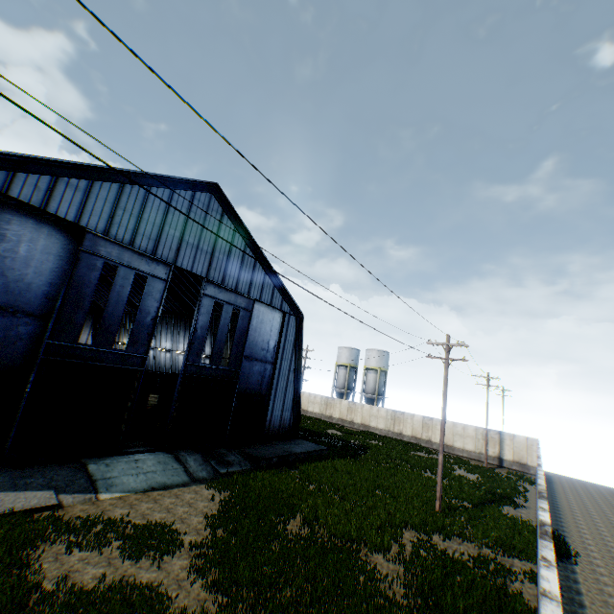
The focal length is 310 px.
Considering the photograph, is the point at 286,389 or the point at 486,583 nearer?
the point at 486,583

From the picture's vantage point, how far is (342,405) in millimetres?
47125

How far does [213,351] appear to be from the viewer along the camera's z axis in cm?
2052

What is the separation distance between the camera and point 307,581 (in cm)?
945

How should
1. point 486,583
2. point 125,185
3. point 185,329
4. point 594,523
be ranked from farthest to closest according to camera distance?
point 185,329
point 594,523
point 125,185
point 486,583

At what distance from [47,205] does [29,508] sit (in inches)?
477

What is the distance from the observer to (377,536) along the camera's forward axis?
40.8 feet

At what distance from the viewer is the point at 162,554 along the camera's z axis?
31.0 ft

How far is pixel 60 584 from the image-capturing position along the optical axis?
25.1 feet

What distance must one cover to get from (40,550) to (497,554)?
1688cm

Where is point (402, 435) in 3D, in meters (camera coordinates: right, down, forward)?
(12.73, 17.08, 40.94)

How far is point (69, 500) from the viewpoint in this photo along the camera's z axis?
1173 cm

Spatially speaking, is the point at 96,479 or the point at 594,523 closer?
the point at 96,479

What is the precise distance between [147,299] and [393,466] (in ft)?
72.7

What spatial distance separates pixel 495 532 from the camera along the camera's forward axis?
1412 centimetres

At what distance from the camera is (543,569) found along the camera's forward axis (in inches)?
184

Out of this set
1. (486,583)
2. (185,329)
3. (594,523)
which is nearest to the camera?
(486,583)

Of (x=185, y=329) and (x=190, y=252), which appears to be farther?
(x=185, y=329)

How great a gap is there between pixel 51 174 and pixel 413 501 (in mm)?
24404

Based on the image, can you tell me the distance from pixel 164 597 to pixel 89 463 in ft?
28.5

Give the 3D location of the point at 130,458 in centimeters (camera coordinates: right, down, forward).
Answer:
(-896, 769, 1562)

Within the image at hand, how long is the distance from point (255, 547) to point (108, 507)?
608cm

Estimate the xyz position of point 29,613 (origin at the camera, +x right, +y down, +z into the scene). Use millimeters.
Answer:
(-6032, 6658, 6668)
